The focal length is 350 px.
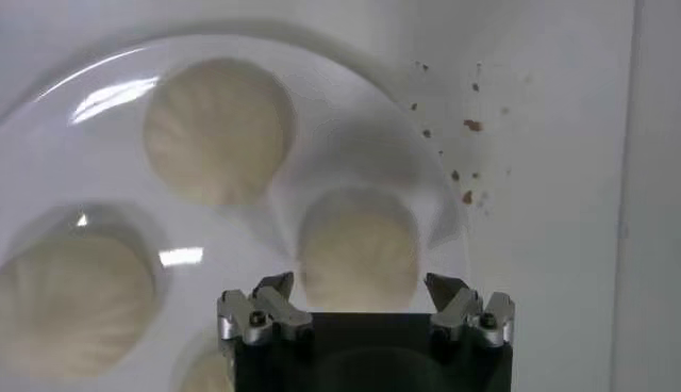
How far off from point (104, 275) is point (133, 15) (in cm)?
16.3

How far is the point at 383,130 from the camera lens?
0.235 meters

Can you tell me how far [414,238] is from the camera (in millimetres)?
248

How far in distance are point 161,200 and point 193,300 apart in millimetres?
69

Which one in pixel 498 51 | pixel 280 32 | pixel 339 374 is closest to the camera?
pixel 339 374

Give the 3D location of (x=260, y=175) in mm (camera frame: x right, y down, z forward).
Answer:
(-56, -15, 231)

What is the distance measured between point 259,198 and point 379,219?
83 mm

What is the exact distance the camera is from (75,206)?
20.7cm

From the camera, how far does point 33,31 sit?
0.205 meters

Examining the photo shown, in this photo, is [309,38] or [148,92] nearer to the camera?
[148,92]

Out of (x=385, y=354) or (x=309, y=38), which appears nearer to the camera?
(x=385, y=354)

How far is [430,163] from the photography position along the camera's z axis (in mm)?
240

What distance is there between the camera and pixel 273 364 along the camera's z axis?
0.132 m

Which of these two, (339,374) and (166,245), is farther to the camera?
(166,245)

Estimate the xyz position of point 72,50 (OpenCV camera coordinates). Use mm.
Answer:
(-164, -89, 209)

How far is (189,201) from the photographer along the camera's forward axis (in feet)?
0.734

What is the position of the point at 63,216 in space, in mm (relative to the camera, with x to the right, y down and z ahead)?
(-167, 11, 206)

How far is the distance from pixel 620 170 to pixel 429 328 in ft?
0.842

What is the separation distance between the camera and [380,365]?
5.18 inches

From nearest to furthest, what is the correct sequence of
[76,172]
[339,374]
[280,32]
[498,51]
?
1. [339,374]
2. [76,172]
3. [280,32]
4. [498,51]

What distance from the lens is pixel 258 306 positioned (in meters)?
0.169

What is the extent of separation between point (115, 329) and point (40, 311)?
4.1cm

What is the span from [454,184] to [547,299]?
13.1 centimetres
